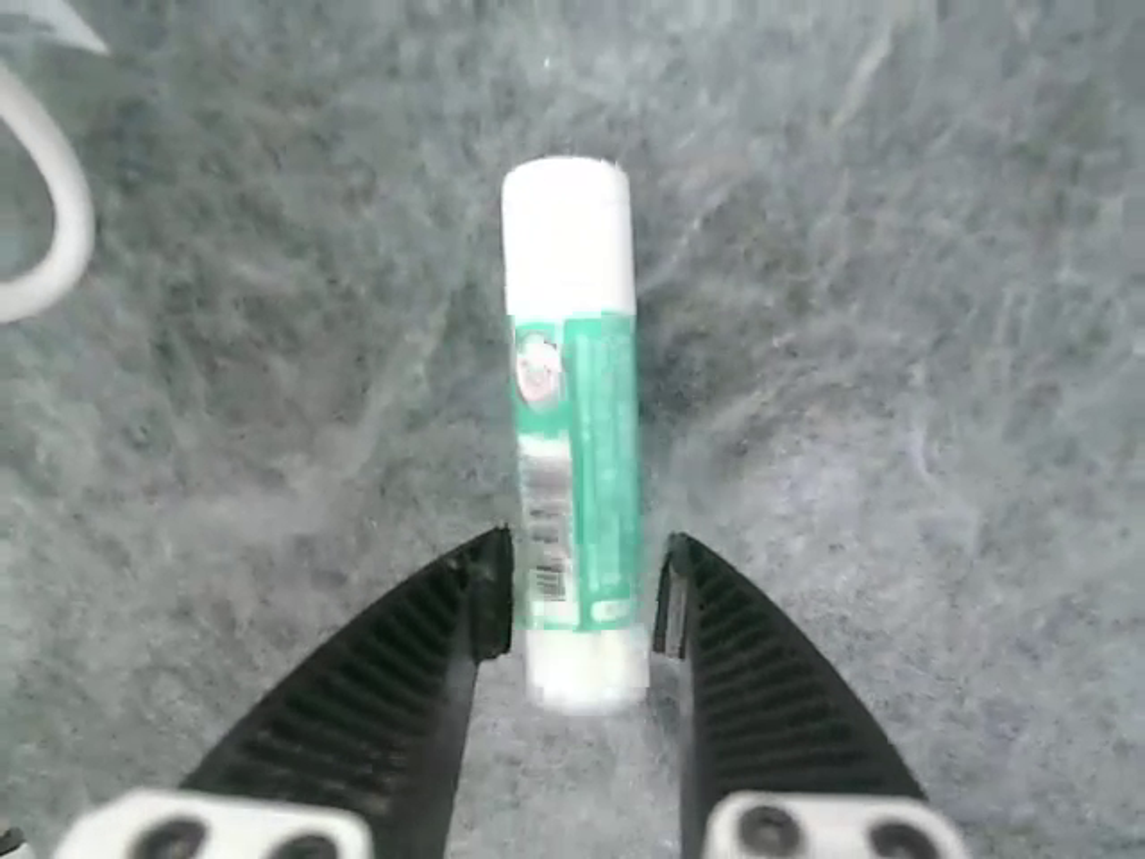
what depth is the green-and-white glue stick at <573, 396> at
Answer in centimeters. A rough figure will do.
~12 centimeters
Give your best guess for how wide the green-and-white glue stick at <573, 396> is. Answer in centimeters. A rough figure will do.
~2 centimeters
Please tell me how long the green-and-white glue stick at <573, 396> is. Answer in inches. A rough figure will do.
~3 inches
